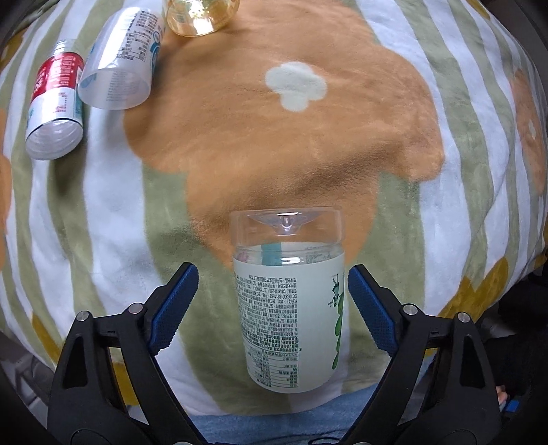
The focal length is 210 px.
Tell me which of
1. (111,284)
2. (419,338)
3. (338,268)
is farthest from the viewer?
(111,284)

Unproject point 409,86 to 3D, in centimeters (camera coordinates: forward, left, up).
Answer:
(13.7, -12.1, 11.1)

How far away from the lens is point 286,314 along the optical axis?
0.09 meters

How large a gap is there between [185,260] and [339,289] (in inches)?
4.04

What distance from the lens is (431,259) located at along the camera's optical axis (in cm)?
14.1

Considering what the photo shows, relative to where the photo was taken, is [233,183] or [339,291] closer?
[339,291]

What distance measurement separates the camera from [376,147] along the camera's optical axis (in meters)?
0.14

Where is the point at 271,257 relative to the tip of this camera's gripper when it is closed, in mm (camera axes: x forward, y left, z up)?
(-42, 1, 15)

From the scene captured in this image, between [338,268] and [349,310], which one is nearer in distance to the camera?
[338,268]

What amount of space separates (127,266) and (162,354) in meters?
0.09

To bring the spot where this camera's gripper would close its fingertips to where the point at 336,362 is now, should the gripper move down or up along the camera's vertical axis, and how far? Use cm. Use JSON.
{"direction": "down", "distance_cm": 5.5}

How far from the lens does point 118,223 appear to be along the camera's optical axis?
12.7 cm

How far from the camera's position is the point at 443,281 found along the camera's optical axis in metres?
0.14

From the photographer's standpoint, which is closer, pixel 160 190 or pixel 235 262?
pixel 235 262

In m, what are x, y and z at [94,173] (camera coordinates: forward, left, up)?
(0.126, 0.149, 0.031)

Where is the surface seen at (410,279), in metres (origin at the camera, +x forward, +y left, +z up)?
(0.141, -0.112, -0.056)

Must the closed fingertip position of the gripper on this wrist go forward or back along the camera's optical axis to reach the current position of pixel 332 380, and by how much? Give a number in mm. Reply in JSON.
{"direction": "forward", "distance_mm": 19}

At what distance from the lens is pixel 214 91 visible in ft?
0.43

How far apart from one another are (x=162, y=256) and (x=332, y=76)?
0.18 metres

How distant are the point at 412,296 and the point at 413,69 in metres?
0.21

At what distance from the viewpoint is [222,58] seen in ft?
0.43

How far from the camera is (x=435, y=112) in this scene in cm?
14.1

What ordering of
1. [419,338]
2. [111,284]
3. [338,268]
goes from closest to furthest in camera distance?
[419,338], [338,268], [111,284]

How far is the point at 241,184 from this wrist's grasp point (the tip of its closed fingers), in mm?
56

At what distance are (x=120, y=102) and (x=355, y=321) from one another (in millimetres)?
255

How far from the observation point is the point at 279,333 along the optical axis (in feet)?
0.28

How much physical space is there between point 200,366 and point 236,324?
58 millimetres
